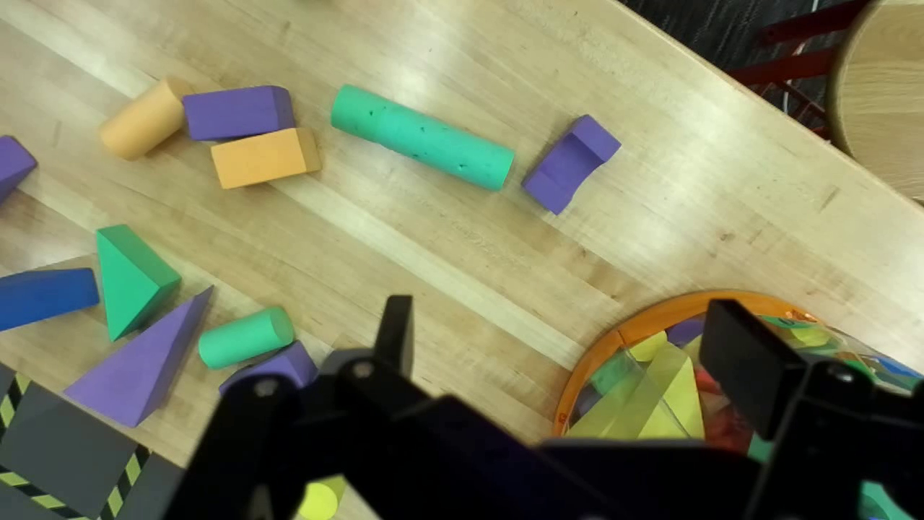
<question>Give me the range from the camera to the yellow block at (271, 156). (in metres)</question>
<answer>approximately 0.45 m</answer>
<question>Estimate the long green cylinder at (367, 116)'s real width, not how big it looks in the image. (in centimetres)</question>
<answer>approximately 4 cm</answer>
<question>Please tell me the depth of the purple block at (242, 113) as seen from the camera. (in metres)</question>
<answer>approximately 0.44 m</answer>
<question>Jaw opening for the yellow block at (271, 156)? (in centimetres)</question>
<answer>approximately 4 cm</answer>
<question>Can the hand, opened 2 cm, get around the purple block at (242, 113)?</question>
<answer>no</answer>
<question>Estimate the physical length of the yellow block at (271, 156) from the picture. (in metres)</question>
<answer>approximately 0.09 m</answer>
